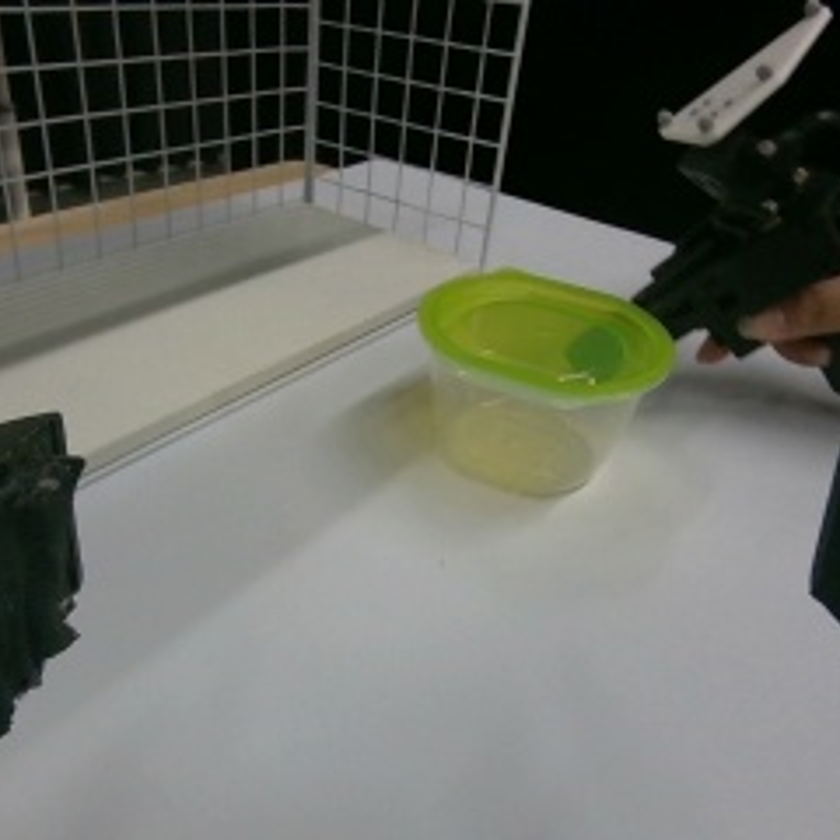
Q1. Should the operator aim the camera further left or right to push the container at column 551, row 407 out of the frame sooner?
A1. Left.

Q2. Gust hitting the lid on its outward-facing side: would it move left or right in the photo?
A2. Left.

